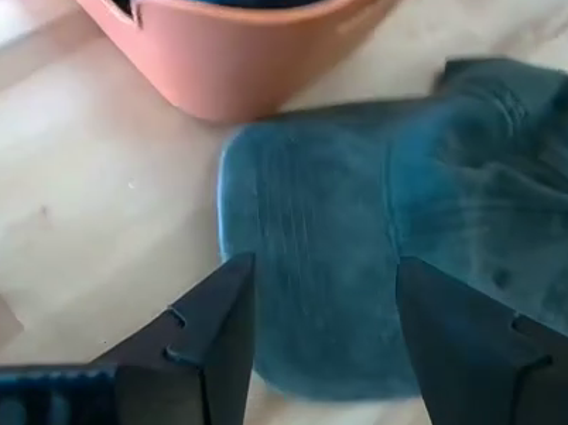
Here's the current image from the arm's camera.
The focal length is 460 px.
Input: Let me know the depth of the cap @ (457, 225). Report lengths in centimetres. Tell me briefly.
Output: Maybe 21.5cm.
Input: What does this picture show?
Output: A dark teal fabric item that looks like a cap lies on a pale wood-look surface between two black gripper fingers, with part of an orange-pink container at the top.
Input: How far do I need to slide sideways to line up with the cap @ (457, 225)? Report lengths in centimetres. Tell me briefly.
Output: Just about 6.8cm right.
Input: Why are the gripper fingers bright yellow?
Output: They aren't yellow; they're black.
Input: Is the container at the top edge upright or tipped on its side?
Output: Upright
